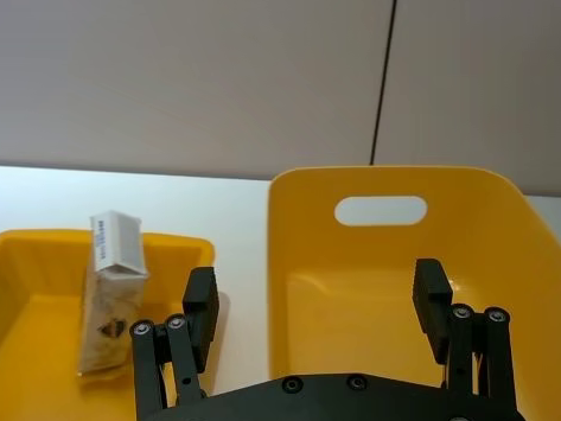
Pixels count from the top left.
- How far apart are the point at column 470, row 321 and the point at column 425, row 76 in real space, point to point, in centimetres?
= 40.5
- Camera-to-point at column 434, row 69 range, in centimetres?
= 49.0
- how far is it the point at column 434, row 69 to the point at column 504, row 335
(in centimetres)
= 40.6
